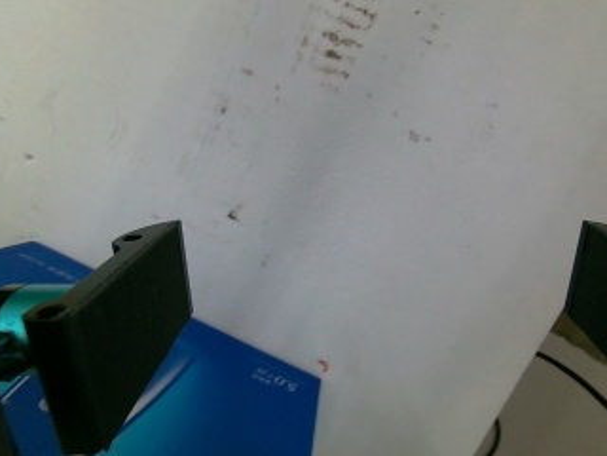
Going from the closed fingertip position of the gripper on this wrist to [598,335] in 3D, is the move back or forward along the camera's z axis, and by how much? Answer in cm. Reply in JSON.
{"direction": "back", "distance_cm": 2.7}

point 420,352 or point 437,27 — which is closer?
point 437,27

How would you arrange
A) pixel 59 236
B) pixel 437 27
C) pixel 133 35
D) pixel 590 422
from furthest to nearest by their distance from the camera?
pixel 590 422 > pixel 59 236 > pixel 133 35 > pixel 437 27

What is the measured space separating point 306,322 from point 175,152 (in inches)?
6.24

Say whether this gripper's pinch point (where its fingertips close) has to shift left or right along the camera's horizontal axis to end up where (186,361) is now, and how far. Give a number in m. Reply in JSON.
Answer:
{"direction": "left", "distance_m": 0.097}

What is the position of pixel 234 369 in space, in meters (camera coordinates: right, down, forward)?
(-0.047, 0.098, 0.291)

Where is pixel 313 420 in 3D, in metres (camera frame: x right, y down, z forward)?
(0.007, 0.128, 0.272)

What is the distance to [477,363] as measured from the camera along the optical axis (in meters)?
0.312

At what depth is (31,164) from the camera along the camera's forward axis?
0.319 metres

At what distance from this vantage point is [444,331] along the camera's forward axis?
310 millimetres

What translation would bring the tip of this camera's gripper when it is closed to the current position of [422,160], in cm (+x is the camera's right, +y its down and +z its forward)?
(6.5, -5.6, 17.8)

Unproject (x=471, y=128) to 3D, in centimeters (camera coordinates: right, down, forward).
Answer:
(12.0, -7.1, 28.3)

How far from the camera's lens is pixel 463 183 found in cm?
29.0

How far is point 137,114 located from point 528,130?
11.01 inches

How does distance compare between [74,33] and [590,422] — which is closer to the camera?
[74,33]

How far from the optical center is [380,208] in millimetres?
299

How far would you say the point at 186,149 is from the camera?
0.306 m

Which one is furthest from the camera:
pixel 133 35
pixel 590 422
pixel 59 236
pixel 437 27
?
pixel 590 422

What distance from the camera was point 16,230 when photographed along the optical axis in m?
0.329

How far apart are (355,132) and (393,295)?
4.91 inches

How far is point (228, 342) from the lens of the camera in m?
0.318

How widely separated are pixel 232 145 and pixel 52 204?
0.143 m

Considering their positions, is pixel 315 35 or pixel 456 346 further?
pixel 456 346

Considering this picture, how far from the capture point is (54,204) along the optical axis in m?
0.323

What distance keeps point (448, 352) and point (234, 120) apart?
0.238 m

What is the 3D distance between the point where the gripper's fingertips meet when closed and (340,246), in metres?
0.195

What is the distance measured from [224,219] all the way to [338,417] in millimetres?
182
